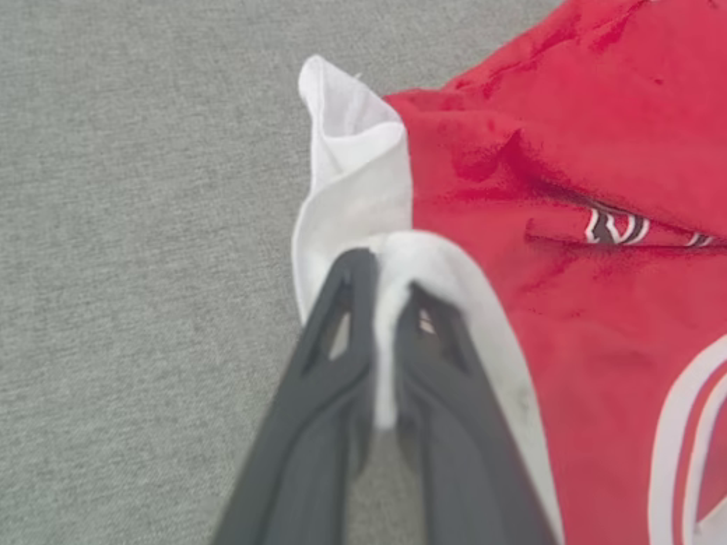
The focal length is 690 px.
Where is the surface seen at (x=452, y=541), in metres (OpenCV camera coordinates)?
(0.008, 0.025, 0.064)

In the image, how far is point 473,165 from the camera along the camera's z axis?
0.766 ft

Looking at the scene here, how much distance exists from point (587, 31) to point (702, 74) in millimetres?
59

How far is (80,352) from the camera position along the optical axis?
21.3 cm

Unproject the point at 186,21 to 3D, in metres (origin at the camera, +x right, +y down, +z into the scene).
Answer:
(-0.077, -0.109, 0.292)

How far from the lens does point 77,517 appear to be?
0.194m

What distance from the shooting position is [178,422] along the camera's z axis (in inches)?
8.19

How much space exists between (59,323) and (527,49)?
21.7 cm

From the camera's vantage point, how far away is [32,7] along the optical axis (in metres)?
0.288

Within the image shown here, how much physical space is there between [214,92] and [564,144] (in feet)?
0.450

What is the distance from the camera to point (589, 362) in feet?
0.743

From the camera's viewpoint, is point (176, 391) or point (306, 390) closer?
point (306, 390)

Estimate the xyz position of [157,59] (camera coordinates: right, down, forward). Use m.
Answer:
(-0.084, -0.087, 0.276)

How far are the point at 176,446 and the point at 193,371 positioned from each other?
0.023m

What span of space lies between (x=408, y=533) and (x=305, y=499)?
146mm

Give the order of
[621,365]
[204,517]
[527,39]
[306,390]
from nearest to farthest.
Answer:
[306,390] < [204,517] < [621,365] < [527,39]

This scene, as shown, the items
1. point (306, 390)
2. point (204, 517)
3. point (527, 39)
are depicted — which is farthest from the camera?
point (527, 39)

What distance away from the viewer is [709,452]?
0.721 feet

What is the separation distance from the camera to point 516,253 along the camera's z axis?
236 mm

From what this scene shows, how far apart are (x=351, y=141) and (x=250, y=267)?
0.096 metres

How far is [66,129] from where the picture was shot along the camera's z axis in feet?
0.830

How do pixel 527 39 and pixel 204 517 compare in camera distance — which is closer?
pixel 204 517

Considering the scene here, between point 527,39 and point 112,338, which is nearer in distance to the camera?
point 112,338
